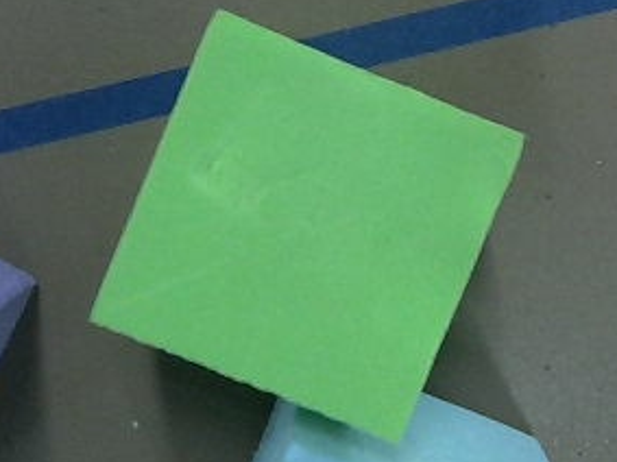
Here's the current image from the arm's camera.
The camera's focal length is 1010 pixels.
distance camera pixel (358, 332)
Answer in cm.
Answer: Estimated at 17.9 cm.
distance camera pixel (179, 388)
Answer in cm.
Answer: Estimated at 24.4 cm.
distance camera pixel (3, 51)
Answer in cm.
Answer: Estimated at 23.1 cm.
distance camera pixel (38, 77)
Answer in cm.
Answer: Estimated at 23.2 cm.
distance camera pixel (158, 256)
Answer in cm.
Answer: Estimated at 17.7 cm.
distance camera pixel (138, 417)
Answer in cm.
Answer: Estimated at 24.5 cm.
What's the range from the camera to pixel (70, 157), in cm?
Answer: 23.5 cm.
